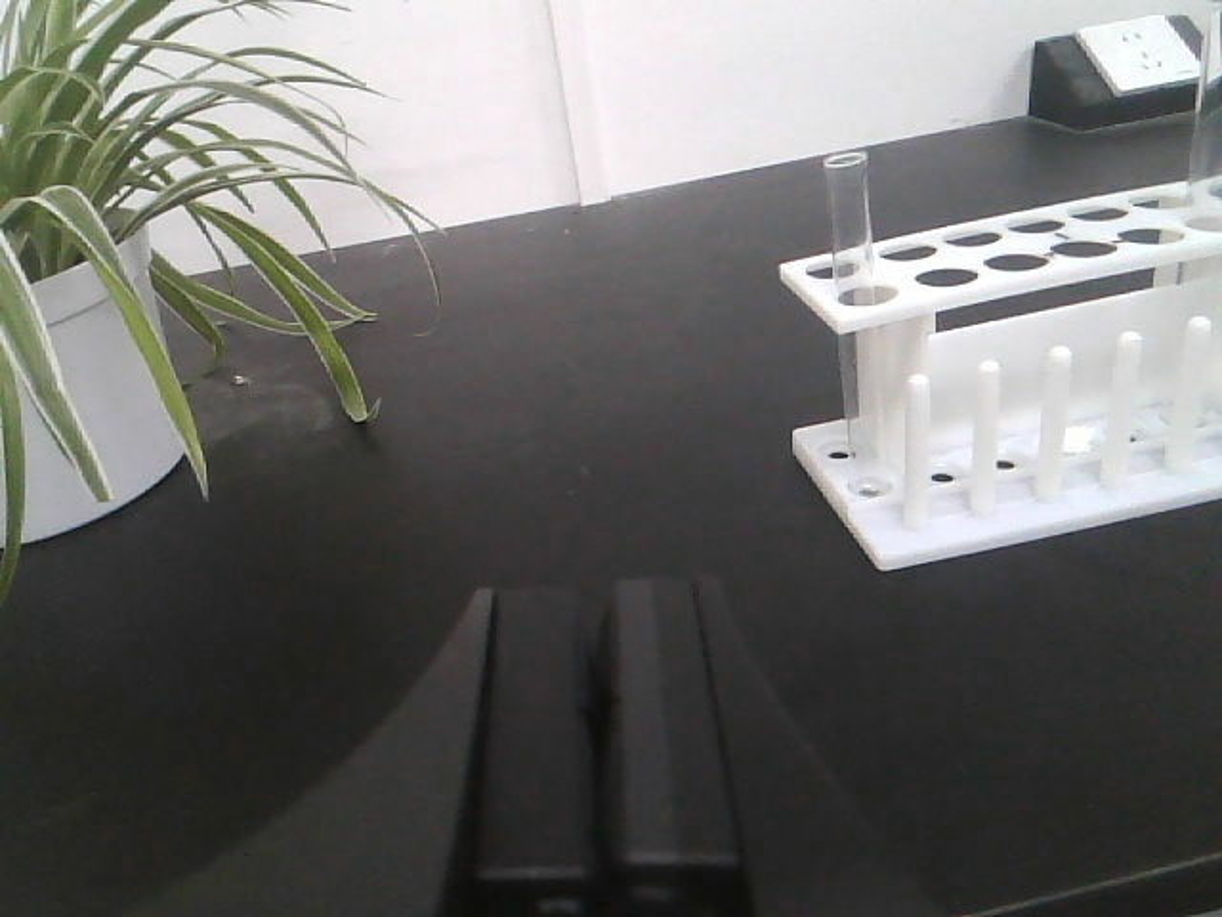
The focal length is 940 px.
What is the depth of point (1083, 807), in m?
0.263
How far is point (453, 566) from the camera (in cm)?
40.8
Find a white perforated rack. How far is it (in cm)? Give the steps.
Position in the image: (1012, 459)
Edges: (983, 220), (1049, 534)
Apparent span = sqrt((1049 - 983)^2 + (534 - 220)^2) = 321 px
Actual span ≈ 14.0 cm
Distance = focal length * actual span / apparent span = 940 * 14.0 / 321 = 41.0 cm
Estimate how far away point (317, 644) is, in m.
0.377
